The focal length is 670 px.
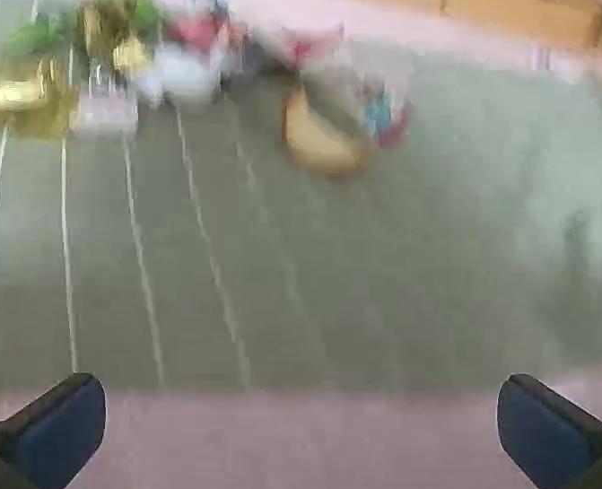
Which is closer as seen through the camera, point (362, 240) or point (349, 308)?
point (349, 308)

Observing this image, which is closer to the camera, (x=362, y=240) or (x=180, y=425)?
(x=180, y=425)

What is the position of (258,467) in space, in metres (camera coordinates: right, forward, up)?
(-0.013, 0.204, -0.070)

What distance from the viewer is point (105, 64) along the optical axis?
0.35 meters

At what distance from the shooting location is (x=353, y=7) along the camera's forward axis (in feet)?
2.08

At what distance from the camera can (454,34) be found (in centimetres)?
65.8

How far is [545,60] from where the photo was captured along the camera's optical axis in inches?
27.14

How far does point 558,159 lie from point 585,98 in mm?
205

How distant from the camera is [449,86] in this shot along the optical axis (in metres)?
0.52

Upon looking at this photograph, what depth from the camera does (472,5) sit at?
28.53 inches

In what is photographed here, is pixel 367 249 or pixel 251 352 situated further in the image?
pixel 367 249

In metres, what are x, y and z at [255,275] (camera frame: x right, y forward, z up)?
(-0.019, 0.273, -0.013)

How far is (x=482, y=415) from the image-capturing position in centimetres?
24.9

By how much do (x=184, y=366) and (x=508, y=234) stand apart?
0.21m

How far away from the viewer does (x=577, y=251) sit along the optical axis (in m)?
0.37

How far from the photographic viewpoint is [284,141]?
363mm

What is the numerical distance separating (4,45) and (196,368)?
0.26 m

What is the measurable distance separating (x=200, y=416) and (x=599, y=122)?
20.18 inches

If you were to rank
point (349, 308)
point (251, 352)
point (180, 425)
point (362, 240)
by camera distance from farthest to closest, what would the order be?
1. point (362, 240)
2. point (349, 308)
3. point (251, 352)
4. point (180, 425)

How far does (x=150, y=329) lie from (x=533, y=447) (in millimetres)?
153

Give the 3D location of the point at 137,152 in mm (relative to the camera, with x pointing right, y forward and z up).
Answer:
(-79, 315, 44)

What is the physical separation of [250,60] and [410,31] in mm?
282

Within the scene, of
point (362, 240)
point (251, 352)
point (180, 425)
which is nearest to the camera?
point (180, 425)
